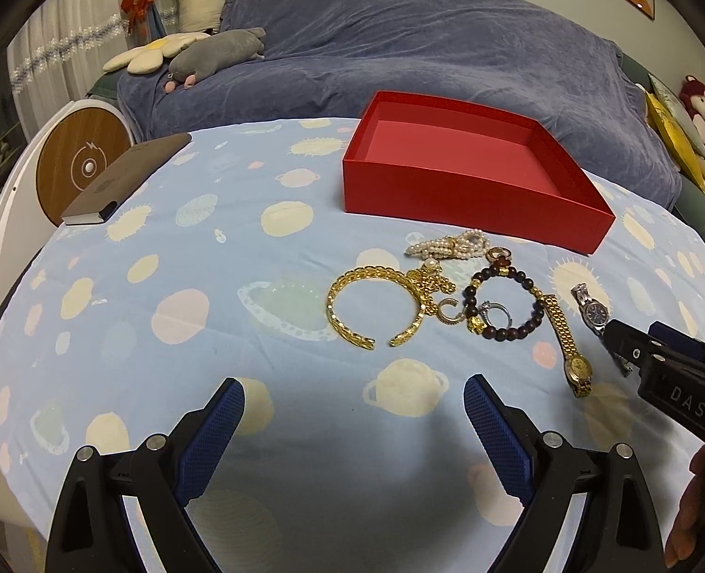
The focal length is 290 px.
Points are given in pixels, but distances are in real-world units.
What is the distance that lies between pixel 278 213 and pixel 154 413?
7.12 inches

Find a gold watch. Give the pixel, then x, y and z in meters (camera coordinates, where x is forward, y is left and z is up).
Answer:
(564,339), at (0.155, -0.143, -0.034)

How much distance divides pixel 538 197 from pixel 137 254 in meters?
0.346

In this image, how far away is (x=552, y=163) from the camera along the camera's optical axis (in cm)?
27.8

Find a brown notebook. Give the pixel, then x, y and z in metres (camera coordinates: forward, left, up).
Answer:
(123, 174), at (0.301, 0.330, 0.168)

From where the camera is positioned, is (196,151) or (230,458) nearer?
(230,458)

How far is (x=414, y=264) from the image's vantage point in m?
0.199

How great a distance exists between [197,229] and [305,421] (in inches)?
7.55

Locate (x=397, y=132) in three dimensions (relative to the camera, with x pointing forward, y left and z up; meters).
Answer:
(0.346, -0.059, 0.205)

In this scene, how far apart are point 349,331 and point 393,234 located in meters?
0.093

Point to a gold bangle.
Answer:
[353, 287]

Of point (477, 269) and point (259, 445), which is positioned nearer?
point (259, 445)

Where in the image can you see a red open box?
[466,207]

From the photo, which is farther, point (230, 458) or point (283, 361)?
point (283, 361)

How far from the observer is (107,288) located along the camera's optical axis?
190 millimetres

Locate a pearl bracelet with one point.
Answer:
(452, 245)

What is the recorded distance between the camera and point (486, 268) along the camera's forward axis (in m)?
0.189

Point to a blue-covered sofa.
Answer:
(447,57)

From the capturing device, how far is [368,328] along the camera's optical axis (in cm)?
16.8

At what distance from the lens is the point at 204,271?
0.198 meters

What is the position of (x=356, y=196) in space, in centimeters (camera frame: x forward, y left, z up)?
(22.0, -0.3, 7.1)

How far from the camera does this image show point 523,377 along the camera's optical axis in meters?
0.143

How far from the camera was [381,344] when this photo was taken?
0.161 metres
